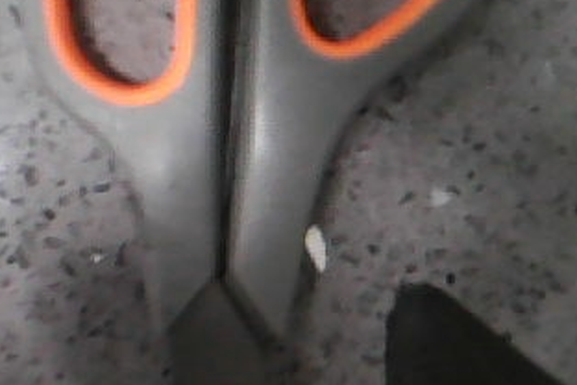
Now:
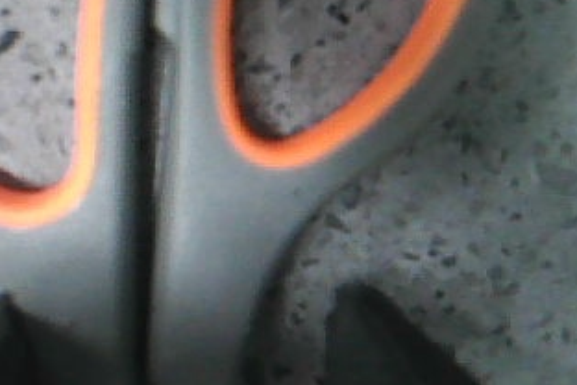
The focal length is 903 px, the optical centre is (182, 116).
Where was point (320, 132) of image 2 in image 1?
[372, 32]
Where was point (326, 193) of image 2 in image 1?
[377, 81]
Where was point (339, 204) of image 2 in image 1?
[387, 99]
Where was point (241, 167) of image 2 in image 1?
[309, 56]
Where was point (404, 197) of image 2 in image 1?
[441, 93]
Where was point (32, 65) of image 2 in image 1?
out of view
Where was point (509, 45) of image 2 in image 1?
out of view
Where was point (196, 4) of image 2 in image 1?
out of view
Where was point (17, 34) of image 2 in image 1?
out of view
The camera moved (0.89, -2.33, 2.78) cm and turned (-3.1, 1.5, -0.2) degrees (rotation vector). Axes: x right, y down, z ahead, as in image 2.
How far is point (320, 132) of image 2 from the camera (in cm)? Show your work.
Match in image 1: (372, 32)
Lens distortion: small
Corrected for the turn = (372, 32) rotated by (3.1, -1.5, 0.2) degrees = (349, -16)
Disparity in y = -16 - 132 = -148 px
Pixels from centre = -16 - 116 = -132 px
Depth = (focal length × move down - pixels from centre × move ahead) / disparity = (903 × (-2.33) - (-132) × 2.78) / (-148) = (-2103.99 - (-366.96)) / (-148) = -1737.03 / (-148) = 11.7 cm
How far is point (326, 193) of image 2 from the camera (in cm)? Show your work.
Match in image 1: (377, 81)
Lens distortion: small
Corrected for the turn = (377, 81) rotated by (3.1, -1.5, 0.2) degrees = (353, 33)
Disparity in y = 33 - 193 = -160 px
Pixels from centre = 33 - 116 = -83 px
Depth = (focal length × move down - pixels from centre × move ahead) / disparity = (903 × (-2.33) - (-83) × 2.78) / (-160) = (-2103.99 - (-230.74)) / (-160) = -1873.25 / (-160) = 11.7 cm
